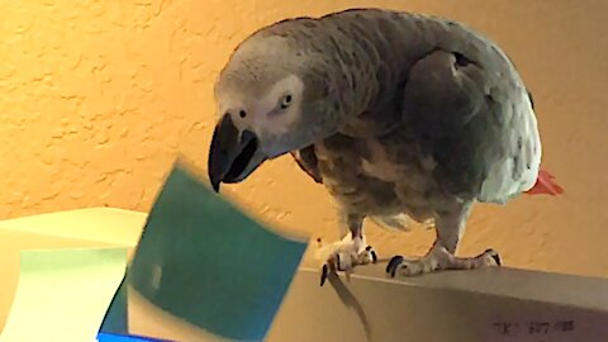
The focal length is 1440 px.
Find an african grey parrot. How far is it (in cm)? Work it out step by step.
Pixel: (383, 126)
Endpoints: (218, 80), (560, 189)
Span in the image = sqrt((560 - 218)**2 + (189 - 80)**2) = 359 px
True span ~ 22.0 cm
Distance = focal length * true span / span in the image = 1440 * 22.0 / 359 = 88.2 cm
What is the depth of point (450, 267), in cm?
90.0
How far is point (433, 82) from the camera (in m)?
0.871
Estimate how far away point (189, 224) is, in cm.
74.0
